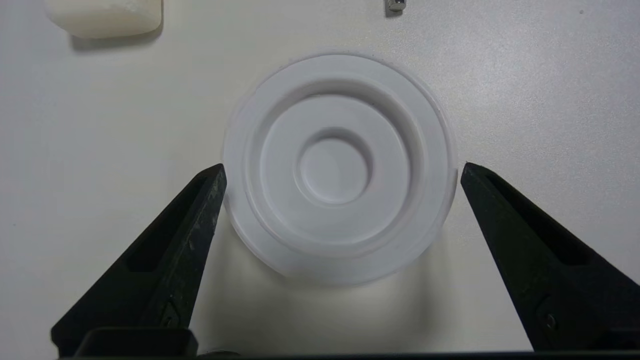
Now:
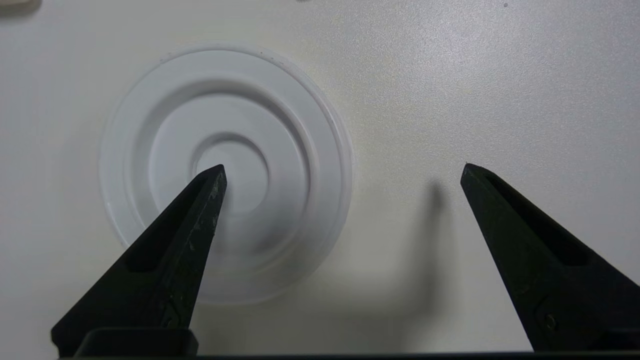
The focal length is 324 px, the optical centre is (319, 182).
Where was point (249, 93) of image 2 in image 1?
[359, 93]
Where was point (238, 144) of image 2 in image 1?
[339, 141]
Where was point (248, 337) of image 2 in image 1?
[331, 334]
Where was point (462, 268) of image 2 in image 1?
hidden
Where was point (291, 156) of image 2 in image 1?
[394, 151]
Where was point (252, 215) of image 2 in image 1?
[352, 207]
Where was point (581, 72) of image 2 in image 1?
out of view
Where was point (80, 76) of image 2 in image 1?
[188, 86]
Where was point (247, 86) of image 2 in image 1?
[359, 86]
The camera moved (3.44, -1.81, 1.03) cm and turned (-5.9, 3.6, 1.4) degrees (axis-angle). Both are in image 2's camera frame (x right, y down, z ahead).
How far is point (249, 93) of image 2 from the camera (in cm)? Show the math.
Same point in image 1: (359, 93)
Lens distortion: small
Corrected for the turn = (359, 93) rotated by (5.9, -3.6, -1.4) degrees = (337, 56)
Parallax in x = 337 − 249 = 88 px
Pixels from centre = 337 − 319 = 18 px
Depth = (focal length × move right − pixels from centre × move ahead) / parallax = (324 × 3.44 − 18 × 1.03) / 88 = (1114.56 − 18.54) / 88 = 1096.02 / 88 = 12.5 cm
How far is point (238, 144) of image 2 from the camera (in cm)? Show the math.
Same point in image 1: (339, 141)
Lens distortion: small
Corrected for the turn = (339, 141) rotated by (5.9, -3.6, -1.4) degrees = (317, 106)
Parallax in x = 317 − 238 = 79 px
Pixels from centre = 317 − 319 = -2 px
Depth = (focal length × move right − pixels from centre × move ahead) / parallax = (324 × 3.44 − (-2) × 1.03) / 79 = (1114.56 − (-2.06)) / 79 = 1116.62 / 79 = 14.1 cm
